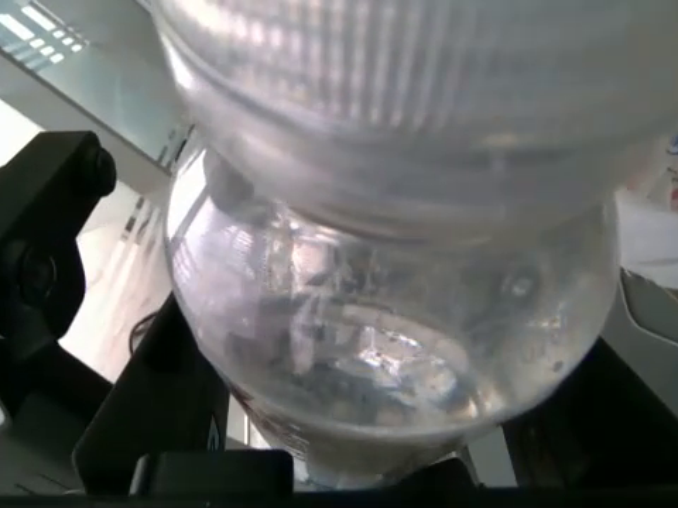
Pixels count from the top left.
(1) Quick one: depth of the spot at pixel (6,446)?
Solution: It's 19.6 centimetres away.
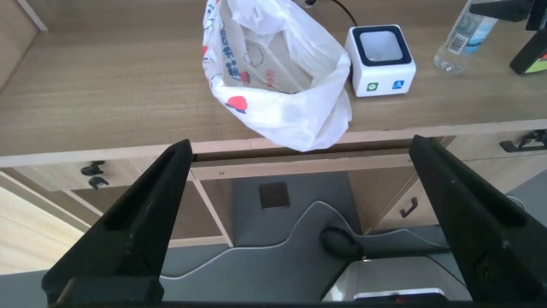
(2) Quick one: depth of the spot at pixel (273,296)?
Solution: It's 97.3 centimetres away.
